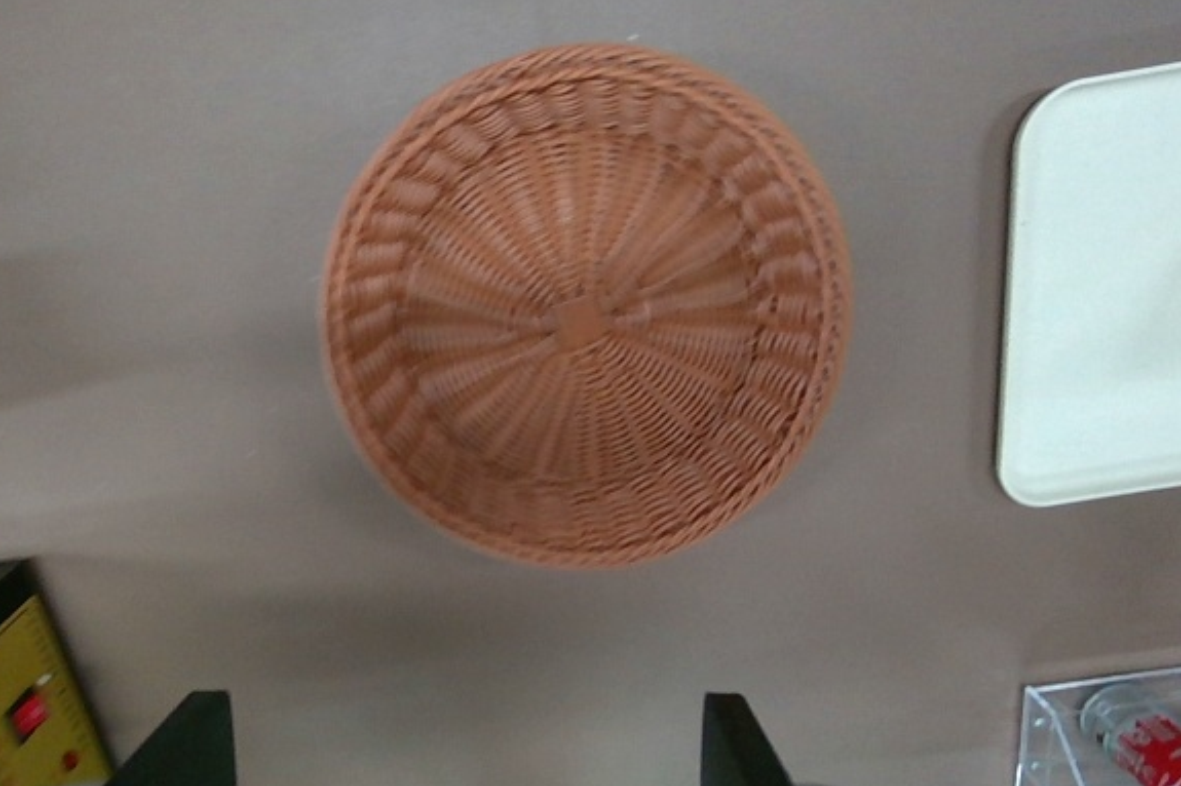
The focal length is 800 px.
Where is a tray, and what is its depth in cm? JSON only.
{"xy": [1103, 296], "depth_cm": 49.1}
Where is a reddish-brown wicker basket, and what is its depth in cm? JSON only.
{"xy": [586, 306], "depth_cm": 47.5}
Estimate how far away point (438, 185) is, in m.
0.44
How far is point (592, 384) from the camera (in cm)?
49.5
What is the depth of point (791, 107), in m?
0.45
